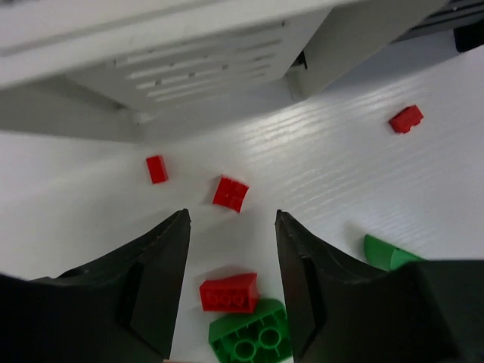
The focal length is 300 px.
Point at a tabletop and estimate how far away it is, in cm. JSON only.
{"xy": [363, 181], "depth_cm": 18.6}
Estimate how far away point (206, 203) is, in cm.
18.1
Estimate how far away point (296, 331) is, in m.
0.097
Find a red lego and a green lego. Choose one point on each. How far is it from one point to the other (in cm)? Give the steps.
Red lego: pixel (229, 293), depth ≈ 17.4 cm
Green lego: pixel (250, 336), depth ≈ 16.9 cm
Gap in the image plane ≈ 2.6 cm
Depth gap = 17.4 - 16.9 = 0.5 cm
Straight-line distance = √(gap in the image plane² + depth gap²) = √(2.6² + 0.5²) = 2.6 cm
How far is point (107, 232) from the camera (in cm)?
17.9
